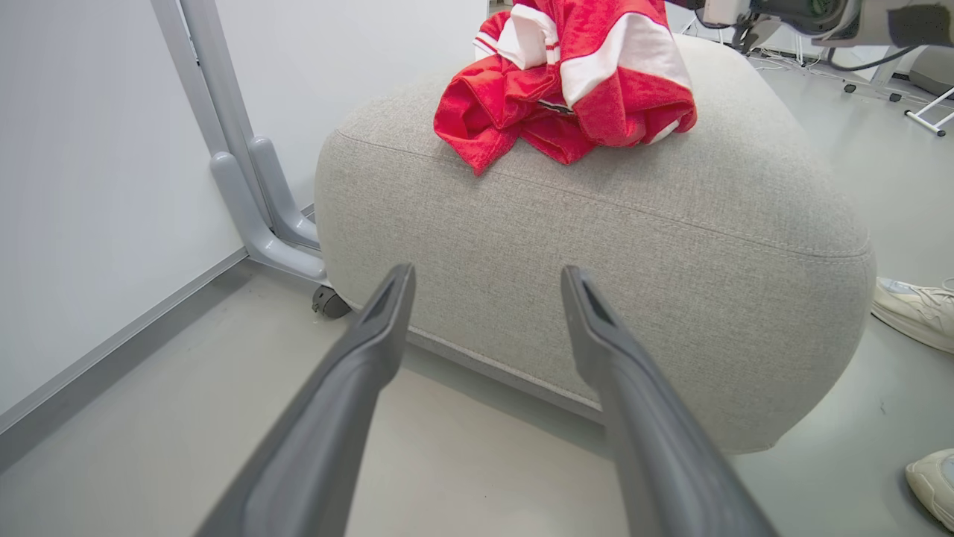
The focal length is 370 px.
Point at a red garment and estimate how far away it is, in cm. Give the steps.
Position in the image: (575, 84)
Opposite edges: (443, 94), (683, 64)
Size in the image = sqrt((683 - 443)^2 + (94 - 64)^2) = 242 px
Actual size ≈ 17.5 cm
Depth = focal length * actual size / size in the image = 370 * 17.5 / 242 = 26.8 cm
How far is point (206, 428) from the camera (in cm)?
42.6
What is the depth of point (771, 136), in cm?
33.8
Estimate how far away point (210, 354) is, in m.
0.51
